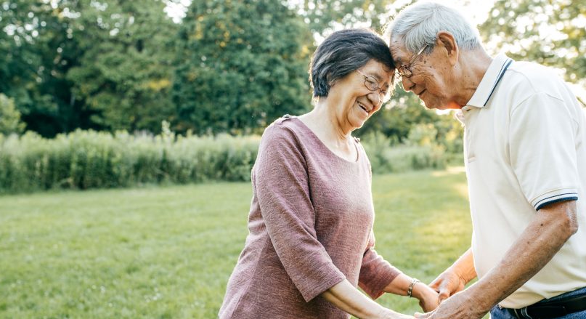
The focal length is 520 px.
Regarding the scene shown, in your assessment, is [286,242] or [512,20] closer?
[286,242]

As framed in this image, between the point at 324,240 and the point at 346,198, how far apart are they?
0.65 feet

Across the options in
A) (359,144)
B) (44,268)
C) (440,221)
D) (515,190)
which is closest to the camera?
(515,190)

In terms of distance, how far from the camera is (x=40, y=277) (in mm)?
6076

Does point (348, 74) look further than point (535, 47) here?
No

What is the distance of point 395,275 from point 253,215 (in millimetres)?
912

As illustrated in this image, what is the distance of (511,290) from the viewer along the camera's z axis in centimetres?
181

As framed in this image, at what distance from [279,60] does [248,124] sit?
413cm

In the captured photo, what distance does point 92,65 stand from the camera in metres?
34.7

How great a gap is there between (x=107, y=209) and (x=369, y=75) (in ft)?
30.9

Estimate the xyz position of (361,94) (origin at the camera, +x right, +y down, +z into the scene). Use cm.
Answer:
(30, -28, 229)

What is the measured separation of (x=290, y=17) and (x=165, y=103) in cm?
986

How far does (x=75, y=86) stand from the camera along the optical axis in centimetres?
3594

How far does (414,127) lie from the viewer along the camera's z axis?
33.8 m

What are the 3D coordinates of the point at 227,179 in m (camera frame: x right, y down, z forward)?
(-2.16, 0.65, 17.22)

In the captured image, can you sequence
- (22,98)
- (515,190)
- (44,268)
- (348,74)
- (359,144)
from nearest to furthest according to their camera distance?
(515,190), (348,74), (359,144), (44,268), (22,98)

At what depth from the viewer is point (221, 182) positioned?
16.4m

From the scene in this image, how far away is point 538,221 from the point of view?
1.75 meters

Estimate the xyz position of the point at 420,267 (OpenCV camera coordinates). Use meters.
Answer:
(1.52, 1.28, 6.25)

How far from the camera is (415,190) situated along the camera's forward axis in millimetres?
13552

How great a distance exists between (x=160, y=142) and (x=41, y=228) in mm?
8344

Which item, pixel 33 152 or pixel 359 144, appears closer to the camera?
pixel 359 144

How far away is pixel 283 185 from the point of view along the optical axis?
6.55 feet
